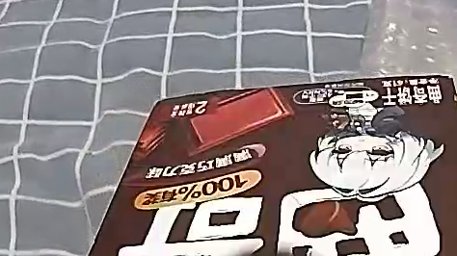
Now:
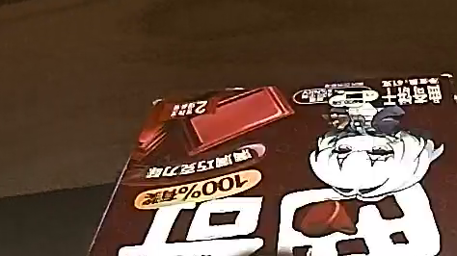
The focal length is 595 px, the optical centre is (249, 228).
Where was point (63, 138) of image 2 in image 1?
out of view
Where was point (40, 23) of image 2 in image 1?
out of view
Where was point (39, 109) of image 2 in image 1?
out of view
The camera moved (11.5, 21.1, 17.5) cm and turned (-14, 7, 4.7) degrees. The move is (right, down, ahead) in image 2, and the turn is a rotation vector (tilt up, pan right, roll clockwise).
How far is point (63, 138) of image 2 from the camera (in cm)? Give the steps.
Match in image 1: out of view, so can't triangulate
Depth by eye ≈ 27.9 cm
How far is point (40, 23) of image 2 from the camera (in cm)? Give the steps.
Match in image 1: out of view, so can't triangulate
Depth by eye ≈ 19.5 cm
